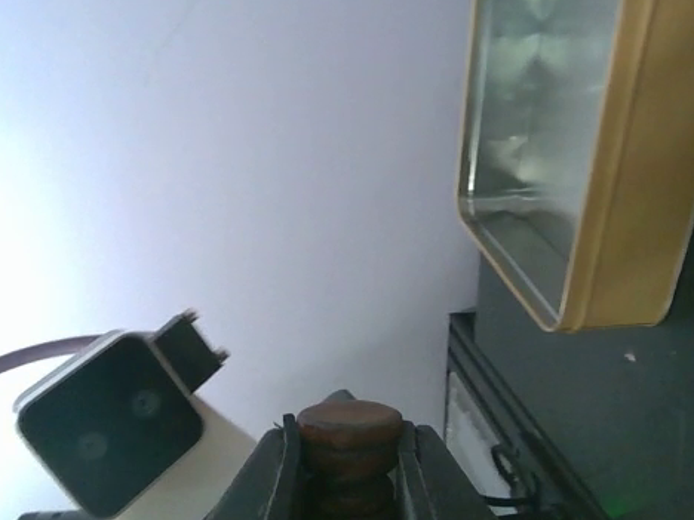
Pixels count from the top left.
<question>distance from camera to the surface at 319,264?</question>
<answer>63.3 centimeters.</answer>
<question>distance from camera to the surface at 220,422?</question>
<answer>19.2 centimeters.</answer>
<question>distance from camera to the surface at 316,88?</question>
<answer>57.6 centimeters.</answer>
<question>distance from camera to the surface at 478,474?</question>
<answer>59.3 centimeters.</answer>
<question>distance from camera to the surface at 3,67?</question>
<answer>53.6 centimeters.</answer>
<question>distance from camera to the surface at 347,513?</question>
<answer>8.4 centimeters.</answer>
